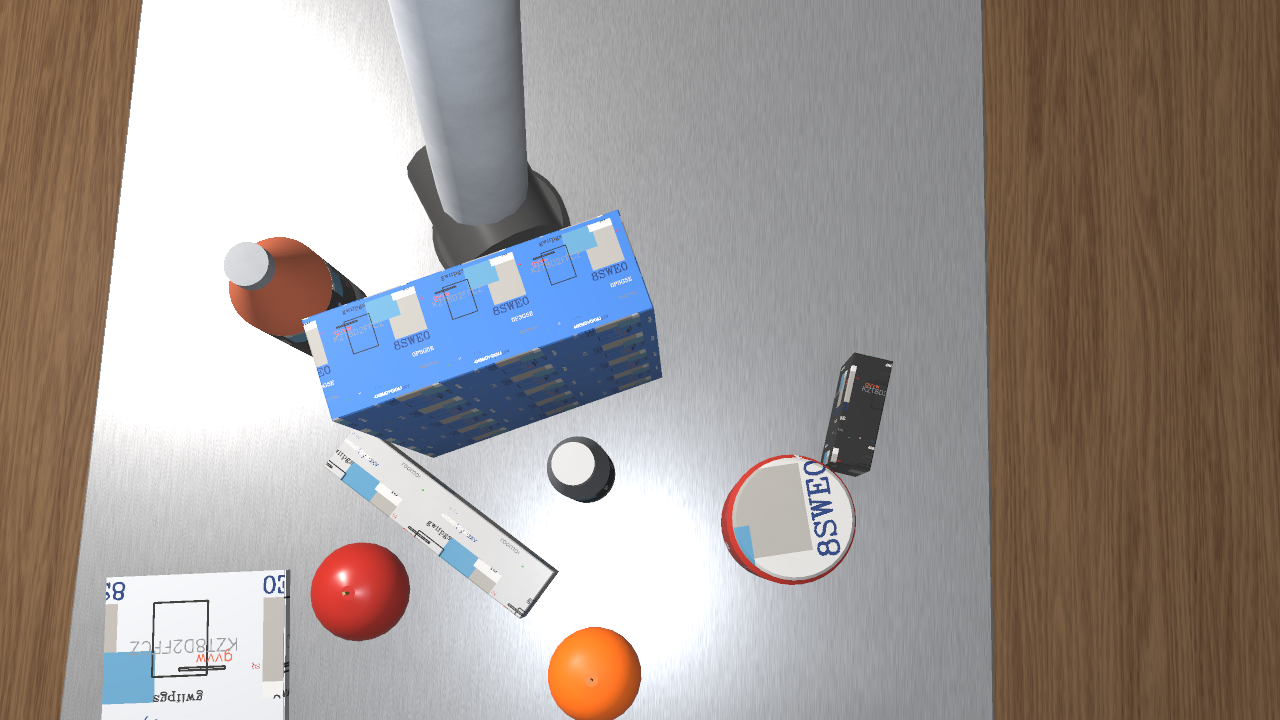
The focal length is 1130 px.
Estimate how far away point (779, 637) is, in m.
0.87
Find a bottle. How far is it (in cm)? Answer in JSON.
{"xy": [581, 469], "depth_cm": 78.0}
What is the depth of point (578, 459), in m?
0.78
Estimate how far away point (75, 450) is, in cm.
169.1
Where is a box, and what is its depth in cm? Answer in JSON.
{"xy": [443, 521], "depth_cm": 85.8}
